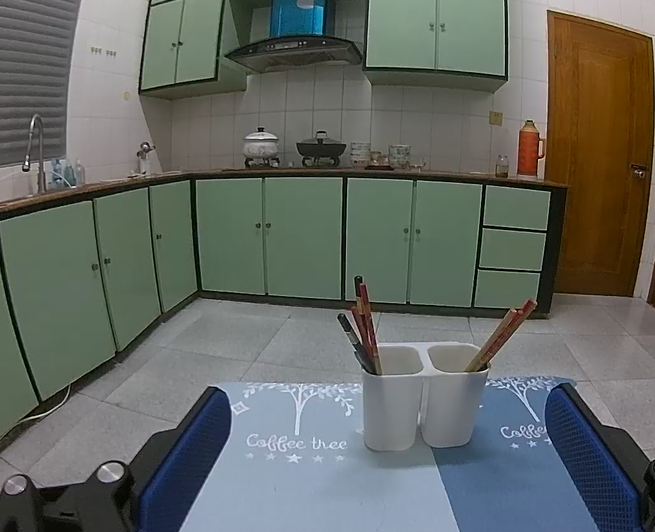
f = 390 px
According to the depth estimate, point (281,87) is 2.5 m from the camera.
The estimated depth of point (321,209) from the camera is 2.1 m.
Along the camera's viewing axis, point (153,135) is 2.6 m out.
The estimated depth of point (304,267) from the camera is 2.2 m.
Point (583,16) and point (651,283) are 2.0 m apart.
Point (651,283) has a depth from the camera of 2.1 m.
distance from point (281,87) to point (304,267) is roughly 1.3 m
